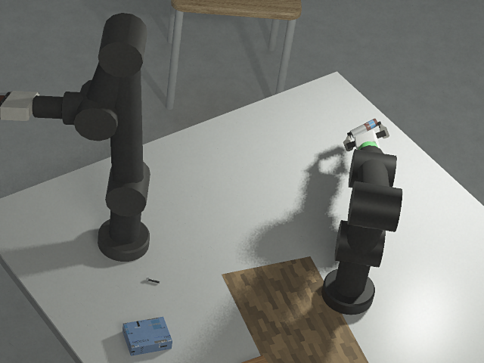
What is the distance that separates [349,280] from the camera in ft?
10.276

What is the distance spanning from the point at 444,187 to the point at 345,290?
50.9 cm

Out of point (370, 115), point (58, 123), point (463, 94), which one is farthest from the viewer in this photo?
point (463, 94)

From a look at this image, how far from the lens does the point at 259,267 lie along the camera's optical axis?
3249 mm

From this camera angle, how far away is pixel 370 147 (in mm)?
3308

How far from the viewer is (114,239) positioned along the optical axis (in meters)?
3.203

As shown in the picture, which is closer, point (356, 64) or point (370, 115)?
point (370, 115)

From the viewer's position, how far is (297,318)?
3150mm

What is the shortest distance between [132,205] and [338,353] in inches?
21.71

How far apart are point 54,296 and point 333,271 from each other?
2.068ft

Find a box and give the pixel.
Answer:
[147, 336]

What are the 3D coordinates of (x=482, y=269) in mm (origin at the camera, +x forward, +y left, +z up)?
(3327, -562, -206)

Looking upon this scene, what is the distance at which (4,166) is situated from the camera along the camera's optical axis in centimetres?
472.0

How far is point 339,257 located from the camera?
120.93 inches

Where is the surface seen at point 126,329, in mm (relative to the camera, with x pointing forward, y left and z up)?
(3035, 246, -316)

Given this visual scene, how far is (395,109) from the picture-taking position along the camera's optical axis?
517.4 centimetres

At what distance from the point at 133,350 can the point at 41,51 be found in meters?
2.384

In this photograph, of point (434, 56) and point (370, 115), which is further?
point (434, 56)
